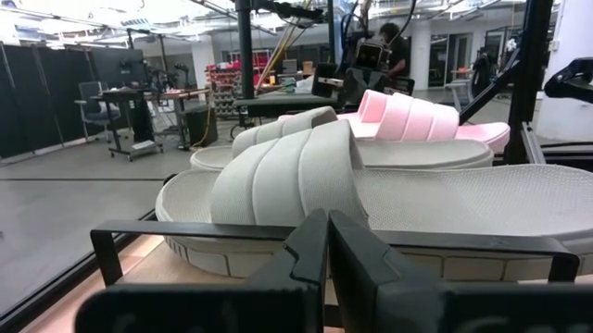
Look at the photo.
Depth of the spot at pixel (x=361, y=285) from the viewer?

Roughly 6.7 cm from the viewpoint.

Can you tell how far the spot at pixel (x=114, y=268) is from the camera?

Roughly 16.0 cm.

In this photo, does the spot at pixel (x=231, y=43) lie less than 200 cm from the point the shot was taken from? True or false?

False

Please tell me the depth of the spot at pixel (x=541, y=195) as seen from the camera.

Looks like 17.1 cm.

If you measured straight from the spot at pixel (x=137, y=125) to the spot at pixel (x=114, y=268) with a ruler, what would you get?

Around 418.5 cm, point to point.

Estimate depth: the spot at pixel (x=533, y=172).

Roughly 18.9 cm from the viewpoint.

